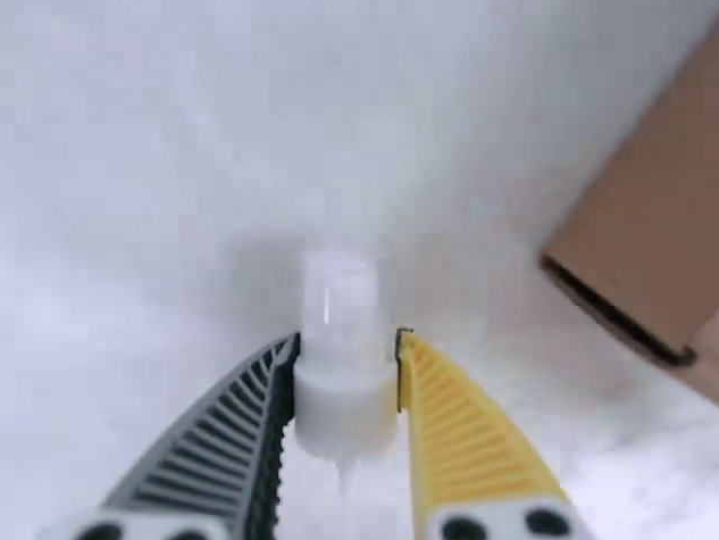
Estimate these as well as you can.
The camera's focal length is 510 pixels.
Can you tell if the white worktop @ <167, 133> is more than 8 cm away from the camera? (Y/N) Y.
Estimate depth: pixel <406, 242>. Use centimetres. Around 13.5 cm.
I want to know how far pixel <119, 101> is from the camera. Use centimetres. The camera is 11.5 cm from pixel <119, 101>.
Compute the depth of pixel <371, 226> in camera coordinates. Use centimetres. 13.2 cm, roughly.
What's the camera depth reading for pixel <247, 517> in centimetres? Looks like 7.9 cm.
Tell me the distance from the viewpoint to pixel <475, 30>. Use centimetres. I'd say 11.9 cm.
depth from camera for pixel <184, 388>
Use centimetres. Looks like 14.1 cm.
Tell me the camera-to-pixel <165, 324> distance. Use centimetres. The depth is 13.5 cm.
